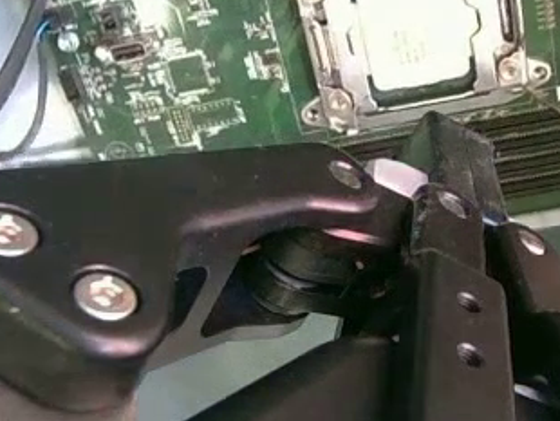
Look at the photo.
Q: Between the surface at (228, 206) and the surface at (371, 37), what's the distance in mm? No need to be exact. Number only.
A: 196
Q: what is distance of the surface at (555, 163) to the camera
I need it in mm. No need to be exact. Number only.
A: 295
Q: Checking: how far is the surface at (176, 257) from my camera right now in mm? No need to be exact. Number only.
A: 83
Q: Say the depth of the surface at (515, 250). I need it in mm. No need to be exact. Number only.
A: 117
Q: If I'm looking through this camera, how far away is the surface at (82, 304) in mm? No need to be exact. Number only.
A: 72
